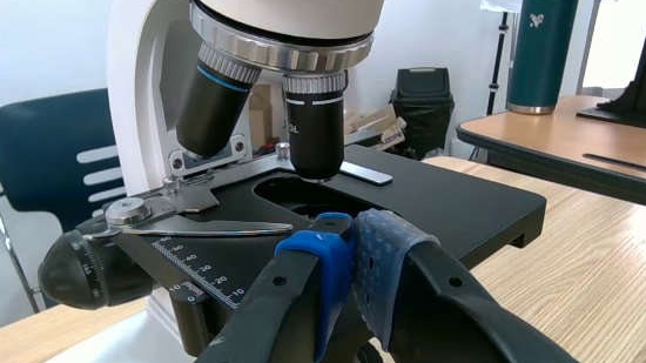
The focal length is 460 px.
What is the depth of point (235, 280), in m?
0.147
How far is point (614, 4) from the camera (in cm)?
309.5
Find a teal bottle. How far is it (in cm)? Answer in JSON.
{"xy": [551, 0], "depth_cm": 86.8}
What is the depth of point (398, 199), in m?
0.197
